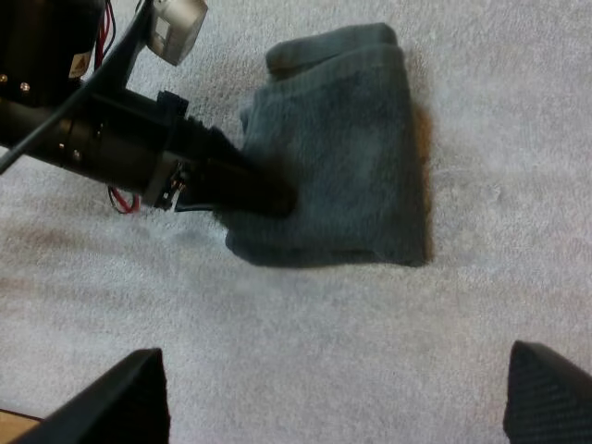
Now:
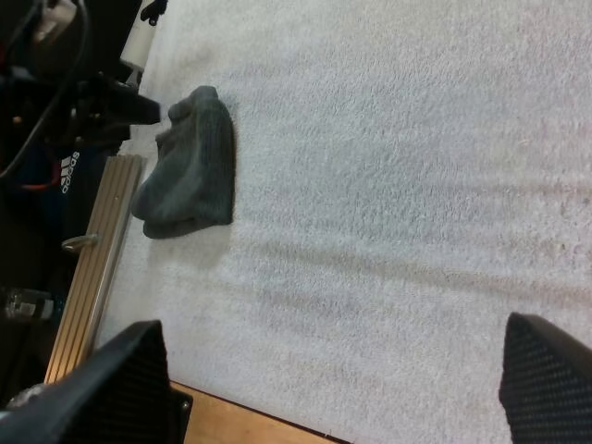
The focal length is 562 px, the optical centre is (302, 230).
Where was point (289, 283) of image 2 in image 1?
[75, 276]
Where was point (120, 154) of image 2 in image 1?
out of view
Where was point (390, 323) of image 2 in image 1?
[183, 312]
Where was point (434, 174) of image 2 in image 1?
hidden
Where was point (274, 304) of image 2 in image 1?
[57, 300]
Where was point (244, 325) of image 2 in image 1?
[22, 324]
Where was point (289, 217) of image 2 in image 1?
[76, 204]
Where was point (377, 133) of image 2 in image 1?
hidden
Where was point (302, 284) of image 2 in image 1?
[89, 276]
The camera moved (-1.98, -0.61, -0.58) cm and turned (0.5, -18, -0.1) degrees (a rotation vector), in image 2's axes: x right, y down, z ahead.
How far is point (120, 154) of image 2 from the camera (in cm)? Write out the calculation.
Same point in image 1: out of view, so can't triangulate
Depth: about 74.9 cm
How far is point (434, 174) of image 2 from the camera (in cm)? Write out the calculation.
Same point in image 1: hidden, so can't triangulate
Depth: about 40.1 cm
